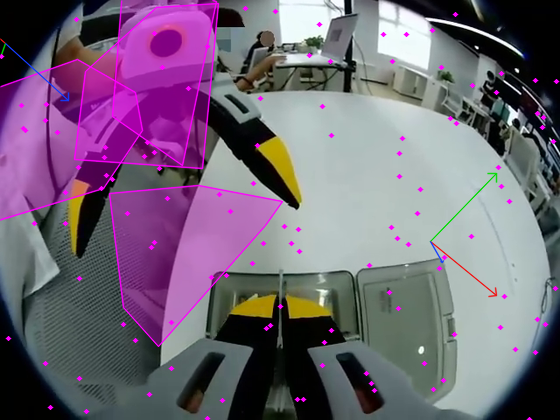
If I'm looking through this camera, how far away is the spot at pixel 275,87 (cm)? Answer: Approx. 241.1 cm
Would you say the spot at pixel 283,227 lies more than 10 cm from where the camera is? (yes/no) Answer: Yes
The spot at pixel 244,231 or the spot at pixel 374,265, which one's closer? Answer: The spot at pixel 374,265
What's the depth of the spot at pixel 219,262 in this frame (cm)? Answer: Approx. 19.8 cm
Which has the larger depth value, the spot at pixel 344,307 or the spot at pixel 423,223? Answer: The spot at pixel 423,223
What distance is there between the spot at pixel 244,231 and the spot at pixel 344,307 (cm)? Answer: Approx. 14.1 cm
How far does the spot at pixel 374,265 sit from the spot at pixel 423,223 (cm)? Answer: Approx. 10.8 cm
